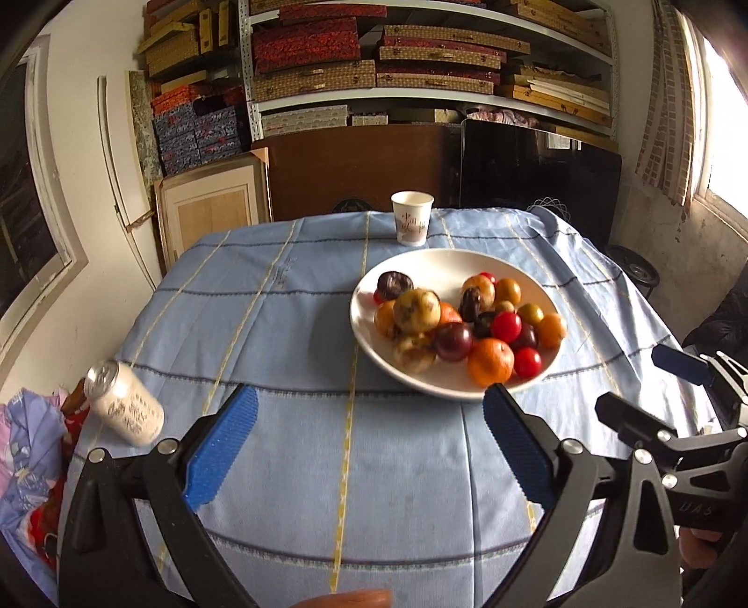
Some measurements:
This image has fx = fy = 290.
> If a radar at the camera scanned the scene, which of the yellow spotted fruit near (416, 309) or the paper cup near (412, 225) would give the longer echo delay?
the paper cup
> Which side of the orange tangerine near (490, 363) would you tap to send it toward the middle of the picture, right or left?
right
> If depth is the z coordinate along the optical axis, pointing away from the lens, is the depth of the orange tangerine near (490, 363) lower than that of the paper cup near (412, 225)?
yes
